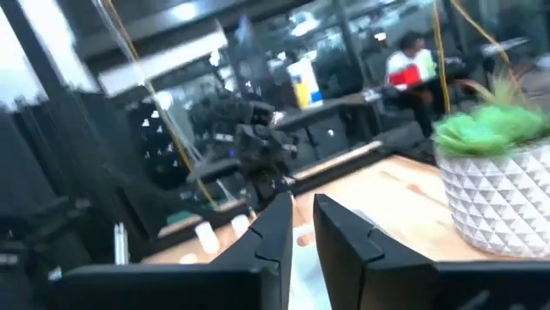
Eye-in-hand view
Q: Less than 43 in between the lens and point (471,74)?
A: No
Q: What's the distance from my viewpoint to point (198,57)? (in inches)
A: Roughly 112.1 in
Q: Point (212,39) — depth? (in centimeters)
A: Roughly 282.7 cm
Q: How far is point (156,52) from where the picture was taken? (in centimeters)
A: Roughly 277.3 cm
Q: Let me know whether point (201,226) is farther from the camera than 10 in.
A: Yes
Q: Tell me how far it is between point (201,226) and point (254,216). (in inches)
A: Roughly 5.9 in
